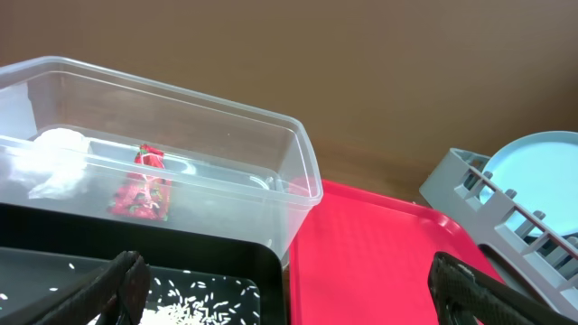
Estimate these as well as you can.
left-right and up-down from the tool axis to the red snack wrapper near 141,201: left 0.12 m, then down 0.07 m
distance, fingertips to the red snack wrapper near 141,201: 0.20 m
